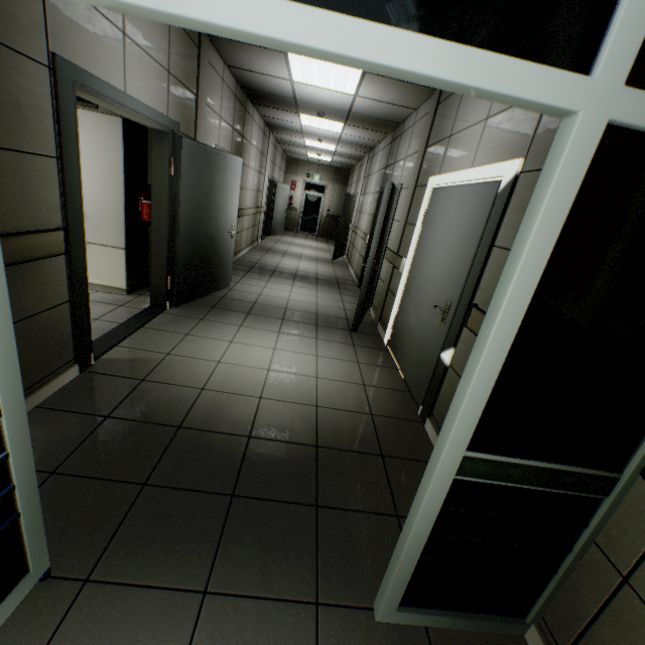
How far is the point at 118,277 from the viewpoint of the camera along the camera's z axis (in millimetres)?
4262

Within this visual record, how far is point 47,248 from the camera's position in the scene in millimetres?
2068

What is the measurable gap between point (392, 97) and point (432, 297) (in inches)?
135

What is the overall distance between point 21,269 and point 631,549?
3246 millimetres

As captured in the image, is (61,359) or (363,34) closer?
(363,34)

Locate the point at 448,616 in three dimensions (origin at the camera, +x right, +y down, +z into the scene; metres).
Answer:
(0.57, 1.31, 1.44)

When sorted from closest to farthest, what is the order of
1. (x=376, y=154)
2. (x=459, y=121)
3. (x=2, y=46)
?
(x=2, y=46)
(x=459, y=121)
(x=376, y=154)

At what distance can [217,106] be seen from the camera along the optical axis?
480cm

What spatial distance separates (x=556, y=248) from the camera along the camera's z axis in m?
0.90

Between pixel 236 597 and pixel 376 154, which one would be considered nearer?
pixel 236 597

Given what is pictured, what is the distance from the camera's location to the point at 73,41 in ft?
6.73

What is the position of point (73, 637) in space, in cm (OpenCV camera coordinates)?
(-94, 118, 121)

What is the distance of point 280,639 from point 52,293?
2.45 meters

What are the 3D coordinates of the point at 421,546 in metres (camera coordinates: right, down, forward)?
(0.39, 0.89, 1.28)

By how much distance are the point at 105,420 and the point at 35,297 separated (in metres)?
0.93

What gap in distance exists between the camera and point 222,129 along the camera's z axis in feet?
17.1

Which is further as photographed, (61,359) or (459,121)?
(459,121)

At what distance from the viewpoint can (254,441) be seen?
232cm

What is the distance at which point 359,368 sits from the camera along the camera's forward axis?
3.70 metres

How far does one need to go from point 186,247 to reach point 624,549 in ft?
14.8

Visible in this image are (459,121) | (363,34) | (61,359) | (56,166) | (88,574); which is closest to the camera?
(363,34)

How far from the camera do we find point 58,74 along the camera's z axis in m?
1.96

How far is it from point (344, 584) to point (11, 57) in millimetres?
3166
